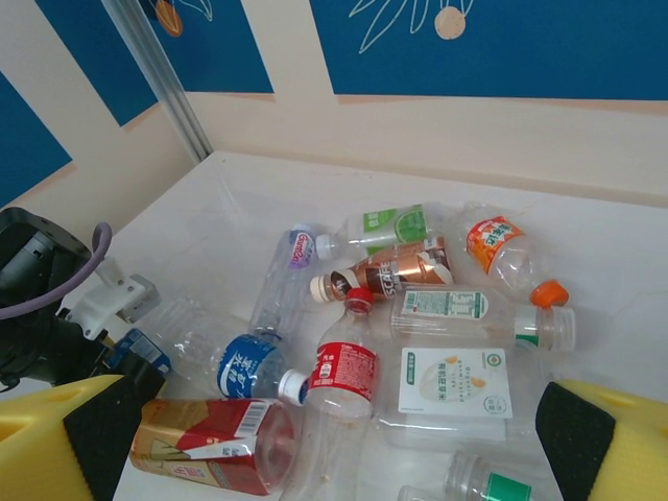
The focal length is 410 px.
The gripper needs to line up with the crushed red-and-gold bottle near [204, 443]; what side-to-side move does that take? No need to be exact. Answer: 109 mm to the left
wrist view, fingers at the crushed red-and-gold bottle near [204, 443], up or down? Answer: down
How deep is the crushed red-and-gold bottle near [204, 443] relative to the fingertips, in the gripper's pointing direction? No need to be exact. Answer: 159 mm
